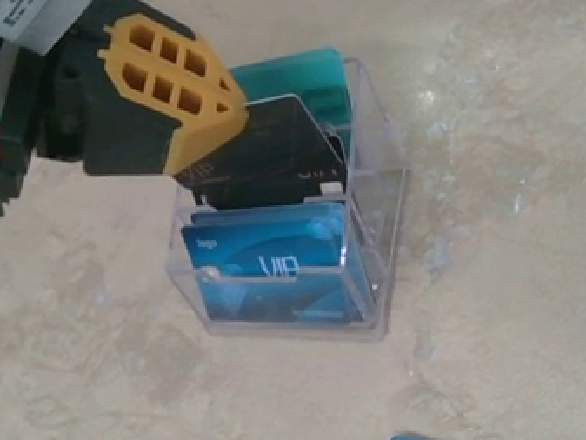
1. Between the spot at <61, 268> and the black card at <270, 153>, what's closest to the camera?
Of the two, the spot at <61, 268> and the black card at <270, 153>, the one nearest the camera is the black card at <270, 153>.
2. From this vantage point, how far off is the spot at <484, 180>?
The depth at the spot at <484, 180> is 13.1 in.
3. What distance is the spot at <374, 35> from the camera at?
The distance from the camera to the spot at <374, 35> is 16.3 in.
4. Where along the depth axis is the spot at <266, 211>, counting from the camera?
The image puts the spot at <266, 211> at a depth of 12.8 in.
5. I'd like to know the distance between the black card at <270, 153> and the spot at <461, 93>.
The distance from the black card at <270, 153> to the spot at <461, 93> is 4.8 in.
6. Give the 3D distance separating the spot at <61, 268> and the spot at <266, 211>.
The actual distance between the spot at <61, 268> and the spot at <266, 211> is close to 8.2 in.
